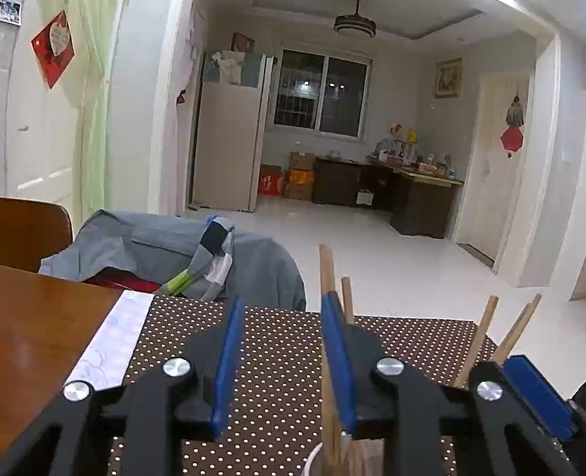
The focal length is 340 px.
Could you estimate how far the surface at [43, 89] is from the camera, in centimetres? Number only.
116
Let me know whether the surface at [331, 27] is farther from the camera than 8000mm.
no
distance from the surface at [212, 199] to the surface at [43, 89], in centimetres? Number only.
242
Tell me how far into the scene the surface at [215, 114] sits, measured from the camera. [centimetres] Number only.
325
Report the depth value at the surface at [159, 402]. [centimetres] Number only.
7
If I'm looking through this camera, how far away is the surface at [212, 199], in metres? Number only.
3.54
